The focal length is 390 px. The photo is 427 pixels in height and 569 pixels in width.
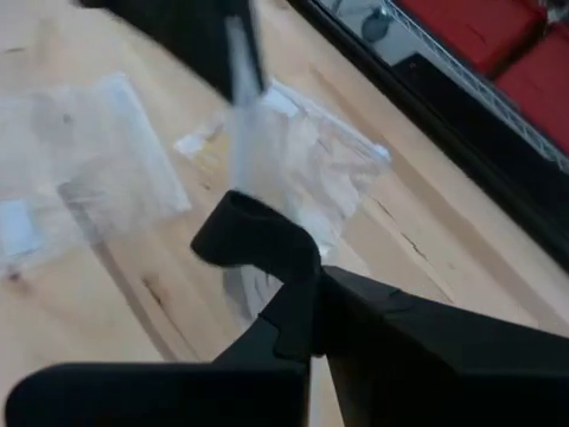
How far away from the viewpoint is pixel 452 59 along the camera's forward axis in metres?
1.197

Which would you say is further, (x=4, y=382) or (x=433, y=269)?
(x=433, y=269)

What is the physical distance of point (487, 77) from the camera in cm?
116.8

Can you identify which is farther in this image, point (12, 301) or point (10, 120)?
point (10, 120)

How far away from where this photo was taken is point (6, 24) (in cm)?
35.7

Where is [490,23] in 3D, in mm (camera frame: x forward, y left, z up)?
(1123, -596, 551)

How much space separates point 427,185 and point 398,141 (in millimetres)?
59

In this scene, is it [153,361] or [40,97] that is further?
[40,97]

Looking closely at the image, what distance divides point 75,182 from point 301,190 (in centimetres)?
18.8

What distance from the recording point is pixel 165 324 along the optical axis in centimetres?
26.2

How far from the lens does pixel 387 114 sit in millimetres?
442

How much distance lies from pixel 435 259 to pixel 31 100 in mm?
384

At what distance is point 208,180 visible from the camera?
1.082ft

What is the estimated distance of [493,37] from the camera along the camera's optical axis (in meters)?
1.124

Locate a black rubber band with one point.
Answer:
(248, 231)

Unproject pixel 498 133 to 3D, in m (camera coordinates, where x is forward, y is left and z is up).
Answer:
(0.736, -0.406, 0.152)

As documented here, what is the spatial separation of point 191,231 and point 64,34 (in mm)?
248

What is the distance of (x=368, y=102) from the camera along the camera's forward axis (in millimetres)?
442
